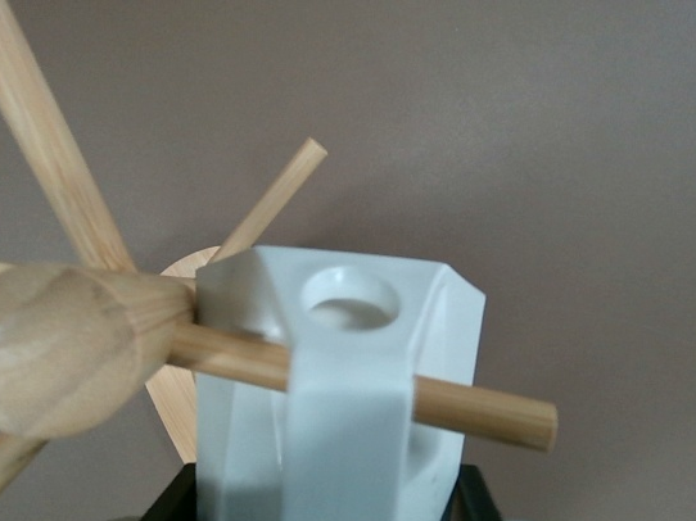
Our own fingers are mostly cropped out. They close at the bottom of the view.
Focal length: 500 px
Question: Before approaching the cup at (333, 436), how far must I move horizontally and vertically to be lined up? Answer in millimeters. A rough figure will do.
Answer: right by 5, up by 44

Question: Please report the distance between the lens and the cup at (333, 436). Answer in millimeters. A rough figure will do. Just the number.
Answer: 95

